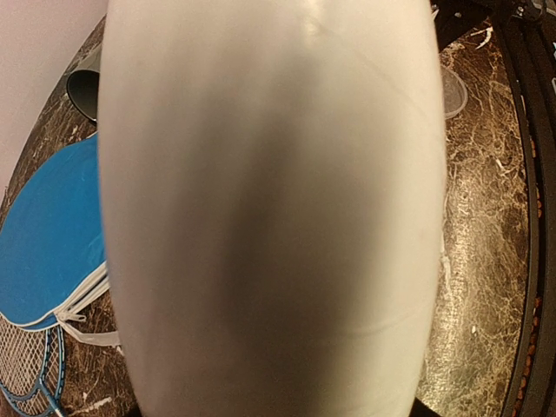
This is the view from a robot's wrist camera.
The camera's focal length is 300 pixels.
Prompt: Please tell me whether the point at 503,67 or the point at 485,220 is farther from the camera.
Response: My answer is the point at 503,67.

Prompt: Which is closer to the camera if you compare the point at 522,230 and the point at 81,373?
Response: The closer one is the point at 522,230.

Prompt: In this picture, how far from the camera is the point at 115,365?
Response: Estimated at 22.6 cm.

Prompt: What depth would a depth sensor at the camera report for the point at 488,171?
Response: Looks like 19.4 cm.

